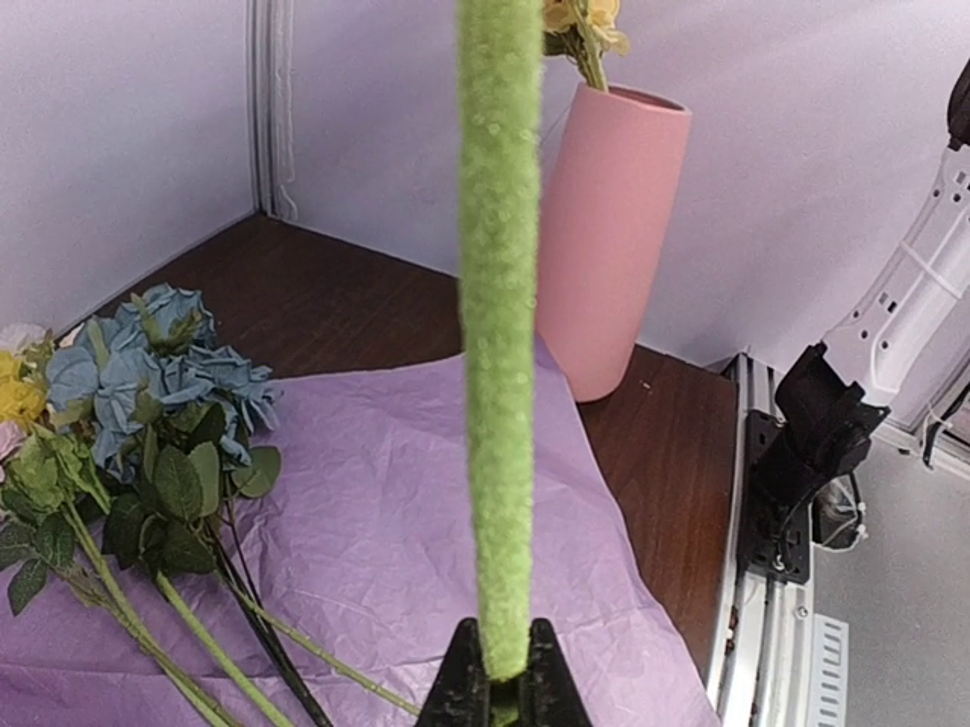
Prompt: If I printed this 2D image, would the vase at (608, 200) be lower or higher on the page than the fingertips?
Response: higher

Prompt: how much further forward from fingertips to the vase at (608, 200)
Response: 311 mm

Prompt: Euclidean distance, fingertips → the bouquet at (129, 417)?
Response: 302 mm

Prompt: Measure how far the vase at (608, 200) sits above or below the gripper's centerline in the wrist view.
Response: up by 60 mm

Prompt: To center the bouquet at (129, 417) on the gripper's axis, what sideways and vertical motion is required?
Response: left by 243 mm and down by 48 mm

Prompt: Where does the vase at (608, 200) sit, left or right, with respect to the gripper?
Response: right

